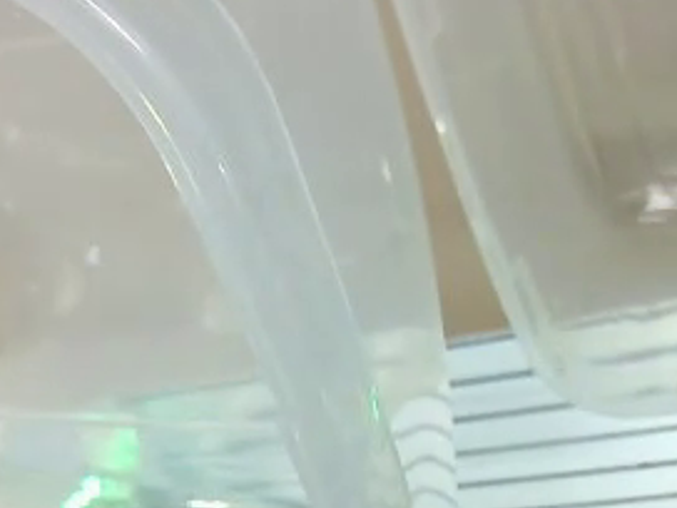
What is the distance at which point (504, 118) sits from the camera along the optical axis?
0.939 ft

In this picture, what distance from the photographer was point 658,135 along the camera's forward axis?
0.35 meters

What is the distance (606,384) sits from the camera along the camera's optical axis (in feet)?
0.99

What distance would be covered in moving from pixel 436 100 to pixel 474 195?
0.106ft

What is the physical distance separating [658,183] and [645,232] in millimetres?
24

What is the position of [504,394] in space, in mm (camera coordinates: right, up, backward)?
(113, -95, -607)

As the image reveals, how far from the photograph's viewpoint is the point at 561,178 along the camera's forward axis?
369mm

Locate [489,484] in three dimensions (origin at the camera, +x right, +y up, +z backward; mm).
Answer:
(111, -168, -646)

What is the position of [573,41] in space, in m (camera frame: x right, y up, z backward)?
(0.091, 0.085, -0.344)

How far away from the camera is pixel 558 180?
370 millimetres

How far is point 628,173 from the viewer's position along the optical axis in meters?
0.36

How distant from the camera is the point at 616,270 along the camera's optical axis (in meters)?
0.38

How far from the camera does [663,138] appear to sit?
0.35 m

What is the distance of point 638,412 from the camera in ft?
0.98
